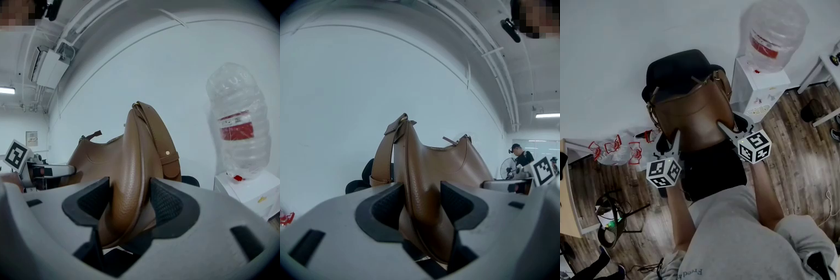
How far into the scene is point (184, 122), counting from the camera?
Looks like 19.3 in.

Check whether the distance from the camera to point (60, 142) exceeds 90 in. Yes or no?
no

Point (90, 99) to the brown leather at (130, 196), how far?
Looks like 43.7 in.

